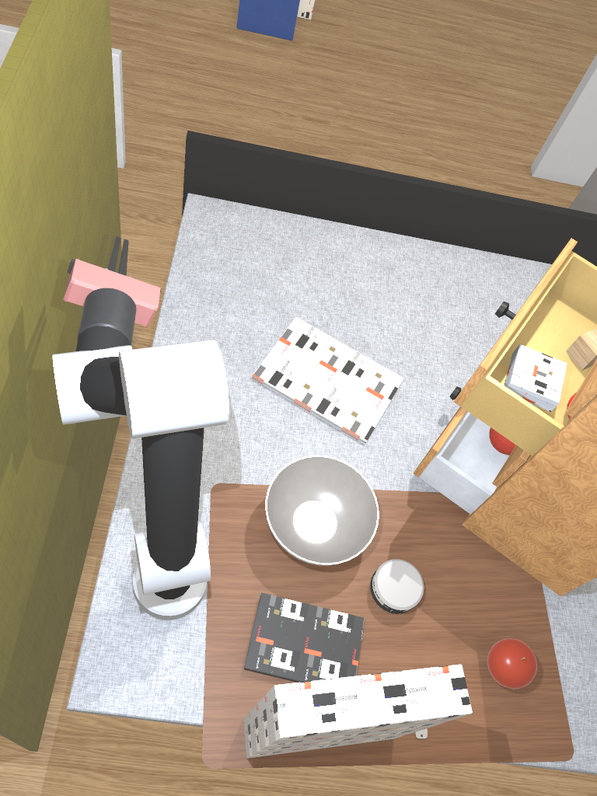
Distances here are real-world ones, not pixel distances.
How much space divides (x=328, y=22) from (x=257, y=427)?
9.436 feet

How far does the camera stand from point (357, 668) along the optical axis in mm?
1168

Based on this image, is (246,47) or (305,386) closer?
(305,386)

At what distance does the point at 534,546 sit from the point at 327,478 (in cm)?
36.6

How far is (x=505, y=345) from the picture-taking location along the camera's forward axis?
1.09 m

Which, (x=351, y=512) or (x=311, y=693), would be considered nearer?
(x=311, y=693)

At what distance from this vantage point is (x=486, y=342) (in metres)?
1.54

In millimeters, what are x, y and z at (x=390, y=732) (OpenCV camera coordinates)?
(122, 442, 970)

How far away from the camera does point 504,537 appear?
1.27 m

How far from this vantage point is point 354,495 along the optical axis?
128.1cm

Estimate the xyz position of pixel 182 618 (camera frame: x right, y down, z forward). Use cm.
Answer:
(-18.4, 34.8, 116.0)

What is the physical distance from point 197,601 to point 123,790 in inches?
38.87

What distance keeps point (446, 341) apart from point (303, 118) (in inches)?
78.14

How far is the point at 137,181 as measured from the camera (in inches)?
111.02

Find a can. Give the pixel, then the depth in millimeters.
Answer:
(396,586), 1209 millimeters

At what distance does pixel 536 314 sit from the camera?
124.7 cm

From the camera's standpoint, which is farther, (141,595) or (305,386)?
(305,386)

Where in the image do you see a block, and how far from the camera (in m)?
[584, 350], 1.180 m

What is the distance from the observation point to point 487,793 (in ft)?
6.46
